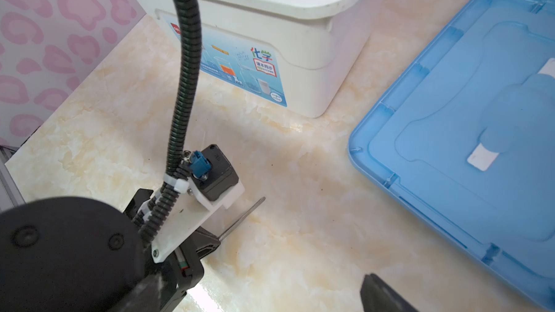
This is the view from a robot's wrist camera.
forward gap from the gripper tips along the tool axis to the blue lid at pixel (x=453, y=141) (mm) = 165
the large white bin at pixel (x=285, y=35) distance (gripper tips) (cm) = 18.6
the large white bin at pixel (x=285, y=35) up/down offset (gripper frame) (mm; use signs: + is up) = 104
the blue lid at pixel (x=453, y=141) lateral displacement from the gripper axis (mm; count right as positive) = 229
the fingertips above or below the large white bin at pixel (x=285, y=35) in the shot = below
